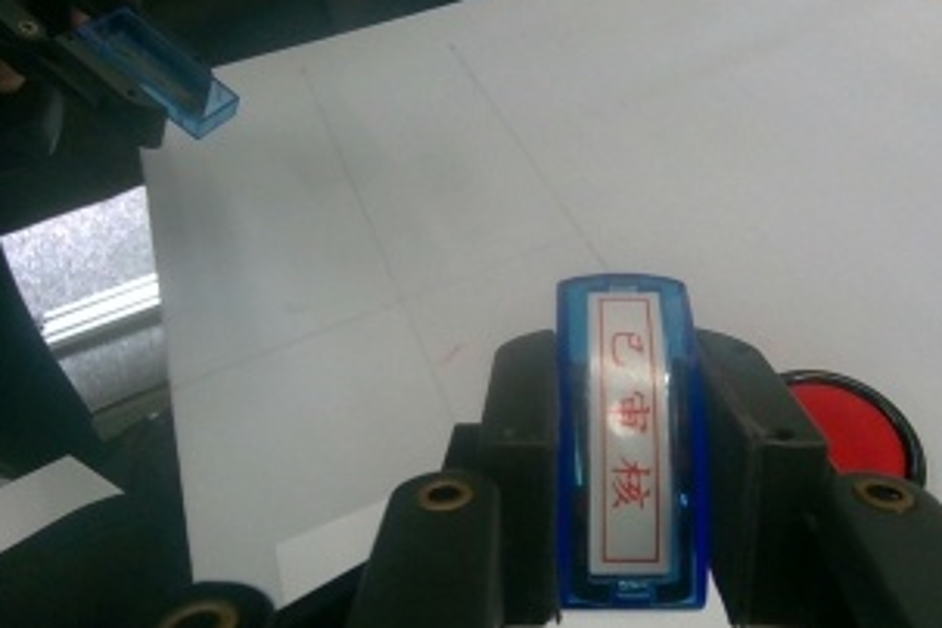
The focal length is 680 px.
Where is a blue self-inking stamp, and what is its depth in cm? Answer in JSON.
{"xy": [632, 489], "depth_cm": 8.9}
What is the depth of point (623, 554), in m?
0.088
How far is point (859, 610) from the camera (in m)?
0.061
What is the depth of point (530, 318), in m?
0.304
